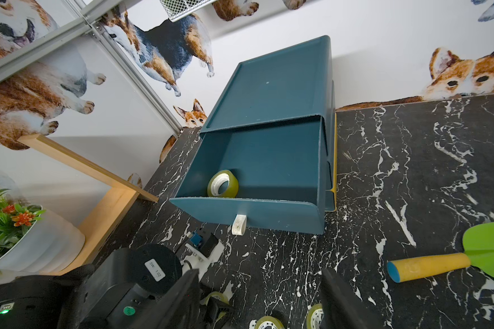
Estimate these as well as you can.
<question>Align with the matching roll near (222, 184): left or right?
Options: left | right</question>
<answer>left</answer>
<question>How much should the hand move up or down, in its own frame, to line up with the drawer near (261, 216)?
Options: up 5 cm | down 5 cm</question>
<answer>down 5 cm</answer>
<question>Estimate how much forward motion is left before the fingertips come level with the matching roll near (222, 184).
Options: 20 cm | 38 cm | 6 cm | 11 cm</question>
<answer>20 cm</answer>
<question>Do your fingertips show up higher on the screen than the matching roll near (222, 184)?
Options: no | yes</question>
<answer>no</answer>
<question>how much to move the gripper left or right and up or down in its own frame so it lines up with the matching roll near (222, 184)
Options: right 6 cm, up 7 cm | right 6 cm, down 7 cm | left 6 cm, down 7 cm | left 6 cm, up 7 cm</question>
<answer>left 6 cm, down 7 cm</answer>
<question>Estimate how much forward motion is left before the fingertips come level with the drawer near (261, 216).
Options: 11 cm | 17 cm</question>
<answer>11 cm</answer>
